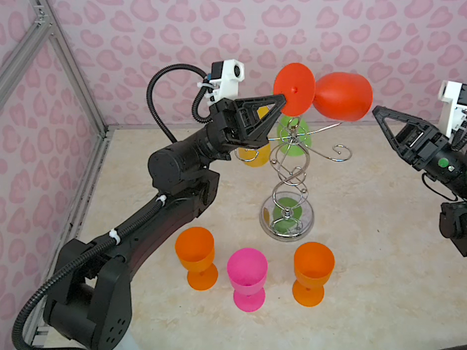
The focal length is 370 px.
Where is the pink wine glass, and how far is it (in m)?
(248, 266), 0.774 m
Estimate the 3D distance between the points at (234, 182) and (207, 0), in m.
0.50
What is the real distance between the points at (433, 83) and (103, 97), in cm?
103.4
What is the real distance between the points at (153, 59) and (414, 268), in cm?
89.9
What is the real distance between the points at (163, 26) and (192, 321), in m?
0.75
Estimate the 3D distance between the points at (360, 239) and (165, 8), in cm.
78.3
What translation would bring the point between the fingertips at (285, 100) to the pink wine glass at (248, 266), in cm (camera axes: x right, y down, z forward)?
-6.0, 31.1, 23.2
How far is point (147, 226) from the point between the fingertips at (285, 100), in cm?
26.6
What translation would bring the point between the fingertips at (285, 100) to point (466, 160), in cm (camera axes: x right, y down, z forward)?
28.3, 8.8, 3.2
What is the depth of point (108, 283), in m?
0.44
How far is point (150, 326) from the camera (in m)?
0.83
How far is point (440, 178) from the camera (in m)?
0.58
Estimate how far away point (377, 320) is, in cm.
84.3
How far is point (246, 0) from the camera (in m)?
0.95
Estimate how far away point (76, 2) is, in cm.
94.1
